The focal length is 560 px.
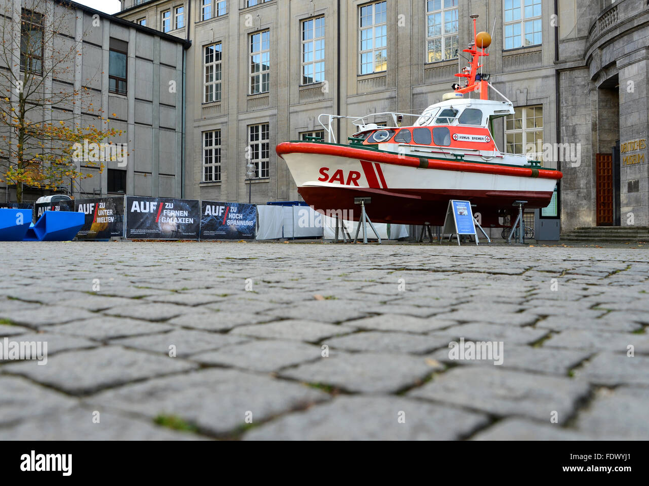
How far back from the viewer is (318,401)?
1.52 meters

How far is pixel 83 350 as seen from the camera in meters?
2.11

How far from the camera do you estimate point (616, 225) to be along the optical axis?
2129 cm

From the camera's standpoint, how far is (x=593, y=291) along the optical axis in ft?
13.5

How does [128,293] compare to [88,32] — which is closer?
[128,293]

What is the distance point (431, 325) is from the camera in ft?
8.87

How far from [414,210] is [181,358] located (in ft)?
46.0

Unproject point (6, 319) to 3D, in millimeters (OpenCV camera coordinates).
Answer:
(-1604, 386, 2810)

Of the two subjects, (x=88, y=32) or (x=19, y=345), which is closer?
(x=19, y=345)

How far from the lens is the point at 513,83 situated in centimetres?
2329

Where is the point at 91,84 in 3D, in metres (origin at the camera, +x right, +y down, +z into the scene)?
(-12.38, -8.44, 29.65)

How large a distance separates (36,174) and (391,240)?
16.1 m

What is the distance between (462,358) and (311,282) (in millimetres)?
2679

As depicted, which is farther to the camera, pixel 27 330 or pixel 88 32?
pixel 88 32

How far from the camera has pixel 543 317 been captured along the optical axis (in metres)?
2.92

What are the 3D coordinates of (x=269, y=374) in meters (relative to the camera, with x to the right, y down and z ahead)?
(-0.18, 0.42, 1.80)

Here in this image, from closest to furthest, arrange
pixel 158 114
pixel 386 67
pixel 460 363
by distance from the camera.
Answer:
pixel 460 363 < pixel 386 67 < pixel 158 114

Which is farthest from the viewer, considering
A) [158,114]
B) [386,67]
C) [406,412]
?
[158,114]

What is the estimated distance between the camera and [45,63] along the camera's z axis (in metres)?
27.9

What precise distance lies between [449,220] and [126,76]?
2391 cm

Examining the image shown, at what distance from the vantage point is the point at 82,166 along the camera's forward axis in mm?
28560

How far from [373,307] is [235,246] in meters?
10.3

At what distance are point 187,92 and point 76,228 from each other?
18.8m
